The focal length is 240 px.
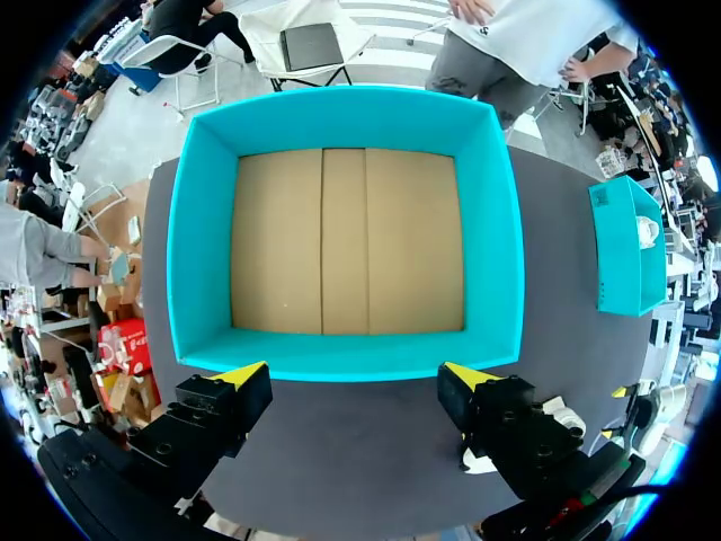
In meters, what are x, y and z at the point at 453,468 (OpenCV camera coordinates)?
(0.196, 0.397, 0.342)

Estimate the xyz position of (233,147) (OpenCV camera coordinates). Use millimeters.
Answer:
(-190, -196, 289)

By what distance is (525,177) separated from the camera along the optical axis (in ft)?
1.123

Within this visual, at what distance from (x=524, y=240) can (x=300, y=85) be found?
1471mm

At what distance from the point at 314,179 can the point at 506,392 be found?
1.117 ft

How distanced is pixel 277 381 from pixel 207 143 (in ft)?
1.197

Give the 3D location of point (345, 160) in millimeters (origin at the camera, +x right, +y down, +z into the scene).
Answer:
(-20, -173, 330)

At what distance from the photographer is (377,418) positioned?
0.339m

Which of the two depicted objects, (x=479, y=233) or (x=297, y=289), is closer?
(x=479, y=233)

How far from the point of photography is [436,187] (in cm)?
33.4

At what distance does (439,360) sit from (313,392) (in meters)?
0.215

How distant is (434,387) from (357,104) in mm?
413

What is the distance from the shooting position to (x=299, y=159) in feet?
1.071

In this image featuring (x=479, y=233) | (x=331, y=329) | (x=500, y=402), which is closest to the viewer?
(x=500, y=402)

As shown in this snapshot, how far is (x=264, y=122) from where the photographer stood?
244 millimetres

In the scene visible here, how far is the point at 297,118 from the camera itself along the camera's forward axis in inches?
9.70

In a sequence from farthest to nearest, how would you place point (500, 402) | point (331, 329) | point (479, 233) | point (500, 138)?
point (331, 329) → point (479, 233) → point (500, 138) → point (500, 402)

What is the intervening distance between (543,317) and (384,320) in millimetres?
311

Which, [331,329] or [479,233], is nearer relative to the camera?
[479,233]

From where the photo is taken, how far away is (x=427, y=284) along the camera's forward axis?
33.3 cm

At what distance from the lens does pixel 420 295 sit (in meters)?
0.332

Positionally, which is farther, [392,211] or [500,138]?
[392,211]

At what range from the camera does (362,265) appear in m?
0.331
